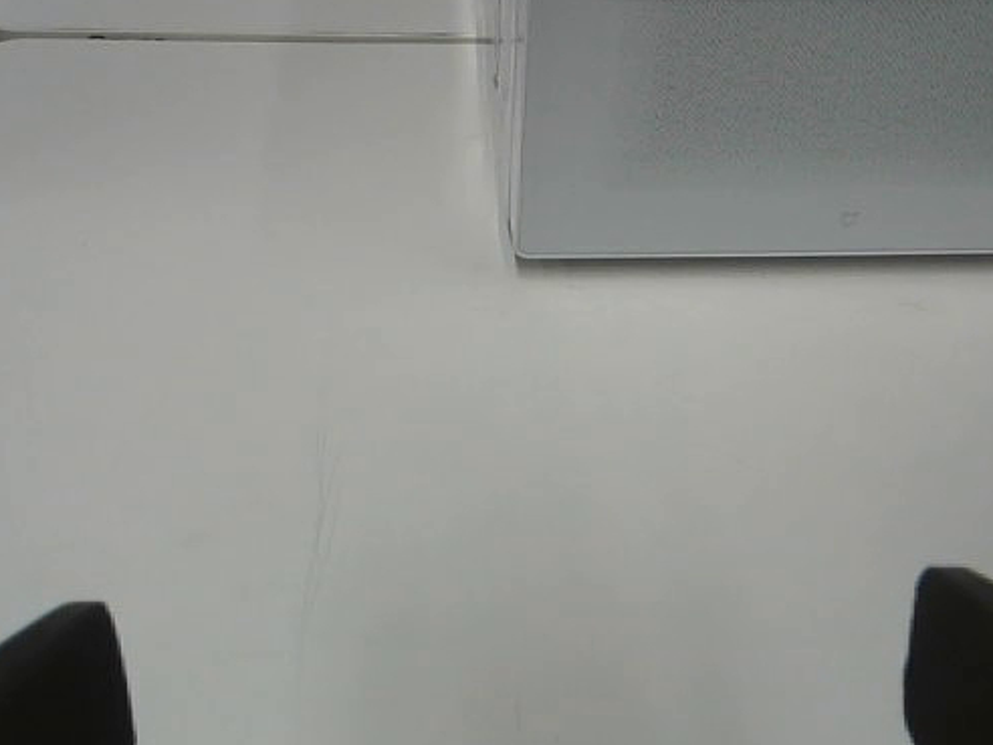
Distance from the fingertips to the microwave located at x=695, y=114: 40.9 cm.
